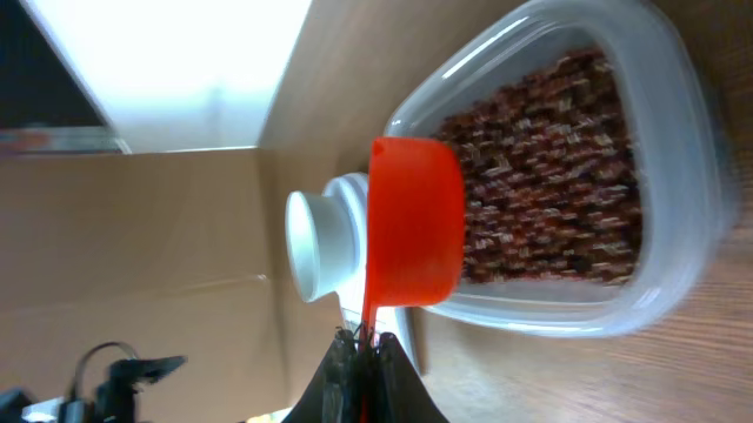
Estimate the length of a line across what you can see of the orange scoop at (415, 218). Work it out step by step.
Physical size ≈ 4.9 cm
Edges: (412, 305), (419, 139)
Size in pixels = √((419 - 412)² + (305 - 139)²) = 166 px
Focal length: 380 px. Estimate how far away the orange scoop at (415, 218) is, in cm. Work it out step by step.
Depth = focal length · physical size / size in pixels = 380 · 4.9 / 166 = 11.2 cm
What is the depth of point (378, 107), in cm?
40.8
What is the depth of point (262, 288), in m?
1.171
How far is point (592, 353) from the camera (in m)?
0.204
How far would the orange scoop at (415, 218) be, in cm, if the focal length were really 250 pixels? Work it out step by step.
Depth = focal length · physical size / size in pixels = 250 · 4.9 / 166 = 7.4 cm
